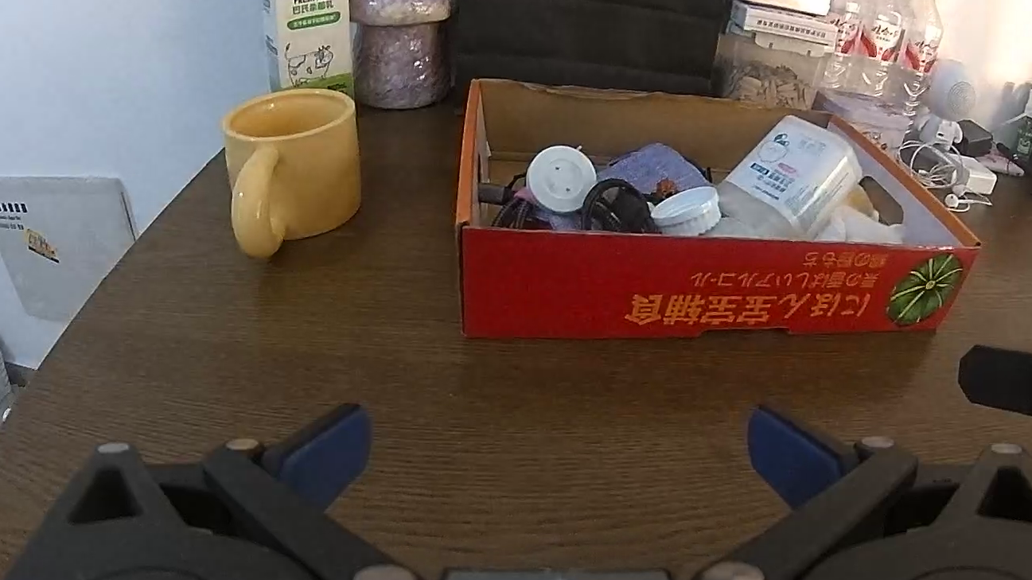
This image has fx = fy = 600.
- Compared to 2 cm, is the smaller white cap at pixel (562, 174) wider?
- yep
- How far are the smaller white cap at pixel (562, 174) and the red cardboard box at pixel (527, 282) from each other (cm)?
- around 8.1 cm
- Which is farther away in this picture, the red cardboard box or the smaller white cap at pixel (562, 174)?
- the smaller white cap
